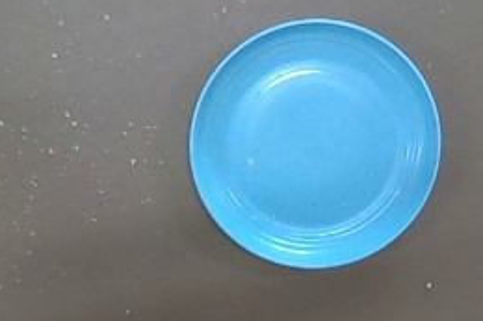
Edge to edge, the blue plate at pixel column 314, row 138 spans 7.7 in.
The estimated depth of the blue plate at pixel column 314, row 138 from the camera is 22.9 in.
